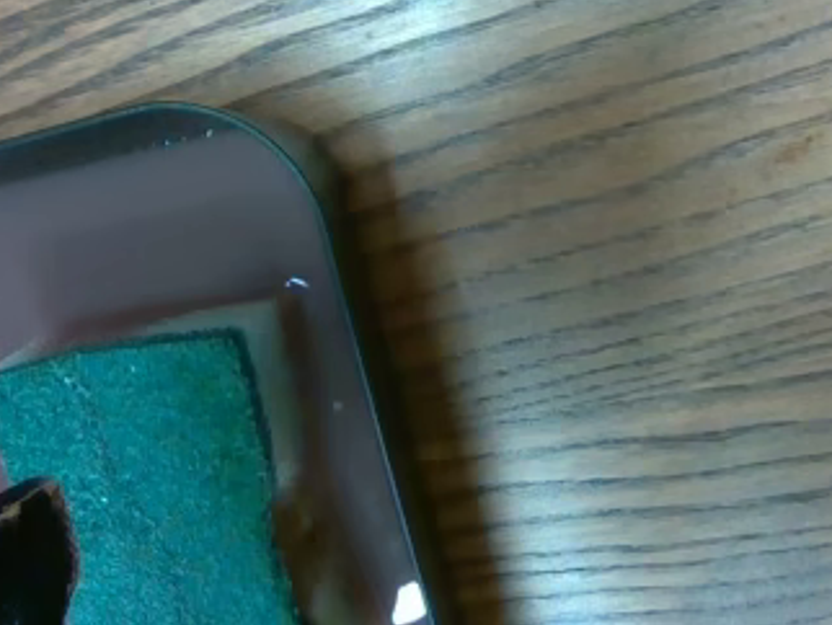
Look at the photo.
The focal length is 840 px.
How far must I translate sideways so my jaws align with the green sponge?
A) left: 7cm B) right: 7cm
A)
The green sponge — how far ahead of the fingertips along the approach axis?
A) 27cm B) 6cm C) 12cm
B)
